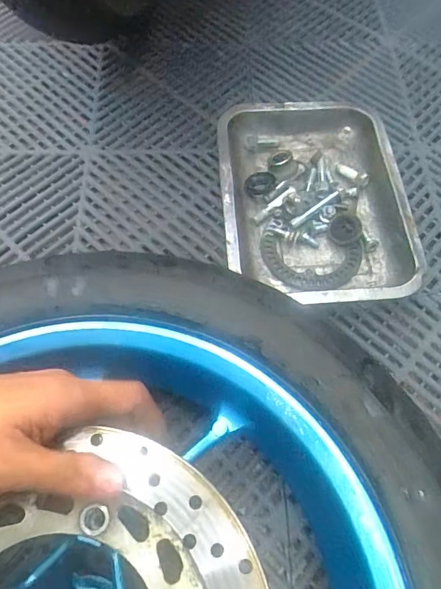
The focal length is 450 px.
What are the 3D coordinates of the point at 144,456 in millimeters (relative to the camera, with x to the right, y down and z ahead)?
(-43, 93, 258)

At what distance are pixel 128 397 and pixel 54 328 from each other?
9.4 centimetres

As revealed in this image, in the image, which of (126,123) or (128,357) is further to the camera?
(126,123)

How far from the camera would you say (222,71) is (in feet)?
1.939

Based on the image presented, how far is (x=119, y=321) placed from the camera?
32.4cm

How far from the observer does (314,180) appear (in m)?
0.498

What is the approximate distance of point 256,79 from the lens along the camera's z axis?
0.590 metres

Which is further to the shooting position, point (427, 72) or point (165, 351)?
point (427, 72)

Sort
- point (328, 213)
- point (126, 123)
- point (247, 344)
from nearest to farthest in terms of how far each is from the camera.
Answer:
point (247, 344), point (328, 213), point (126, 123)

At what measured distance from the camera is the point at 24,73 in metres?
0.590

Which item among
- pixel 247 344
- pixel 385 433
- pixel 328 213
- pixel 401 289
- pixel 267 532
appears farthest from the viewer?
pixel 328 213

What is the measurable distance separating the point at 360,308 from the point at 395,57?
378 millimetres

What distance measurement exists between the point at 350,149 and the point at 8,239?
1.309ft

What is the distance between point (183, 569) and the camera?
0.235 meters

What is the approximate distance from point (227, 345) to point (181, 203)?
23.9cm

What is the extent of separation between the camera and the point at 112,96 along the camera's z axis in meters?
0.569

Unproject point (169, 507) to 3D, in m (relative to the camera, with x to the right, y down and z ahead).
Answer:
(-0.028, 0.117, 0.248)

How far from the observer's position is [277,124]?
524mm

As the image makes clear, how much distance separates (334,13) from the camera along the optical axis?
64.8 centimetres

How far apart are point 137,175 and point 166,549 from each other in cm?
40.2

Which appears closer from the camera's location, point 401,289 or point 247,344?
point 247,344

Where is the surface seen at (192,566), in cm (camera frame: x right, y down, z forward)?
(-1.5, 14.2, 23.5)
